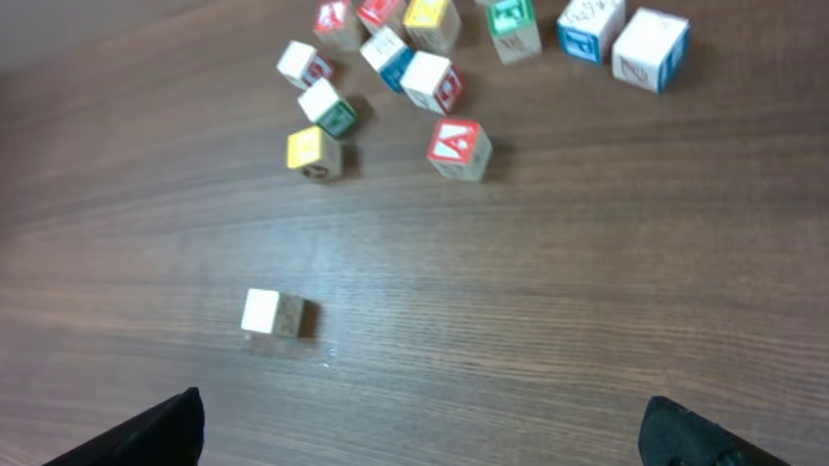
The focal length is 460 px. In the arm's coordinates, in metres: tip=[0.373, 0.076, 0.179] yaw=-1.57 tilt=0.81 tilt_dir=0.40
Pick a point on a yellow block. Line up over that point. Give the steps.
Yellow block: pixel (306, 141)
Going straight down, the gripper lands at: (545, 402)
Gap right in the picture ≈ -0.166 m
Gap up in the picture ≈ 0.192 m
Picture right, in the arm's axes = (cos(yaw), sin(yaw)) = (cos(-1.57), sin(-1.57)) = (0.001, -1.000)
Picture up, in the arm's axes = (-sin(yaw), cos(yaw)) = (1.000, 0.001)
Move = gap right × picture right + gap up × picture up = -0.166 × (0.001, -1.000) + 0.192 × (1.000, 0.001) = (0.192, 0.166) m
New position = tip + move = (0.373, 0.076) + (0.192, 0.166) = (0.565, 0.242) m
Distance to move = √(0.192² + 0.166²) = 0.254 m
Already lined up (within 0.02 m)? 0.254 ≥ 0.02, so no
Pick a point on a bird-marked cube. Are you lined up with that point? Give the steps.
Bird-marked cube: pixel (652, 42)
Going straight down, the gripper lands at: (545, 402)
Gap right in the picture ≈ 0.081 m
Gap up in the picture ≈ 0.203 m
Picture right, in the arm's axes = (cos(yaw), sin(yaw)) = (cos(-1.57), sin(-1.57)) = (0.001, -1.000)
Picture up, in the arm's axes = (-sin(yaw), cos(yaw)) = (1.000, 0.001)
Move = gap right × picture right + gap up × picture up = 0.081 × (0.001, -1.000) + 0.203 × (1.000, 0.001) = (0.203, -0.081) m
New position = tip + move = (0.373, 0.076) + (0.203, -0.081) = (0.576, -0.005) m
Distance to move = √(0.203² + (-0.081)²) = 0.219 m
Lined up (within 0.02 m)? 0.219 ≥ 0.02, so no
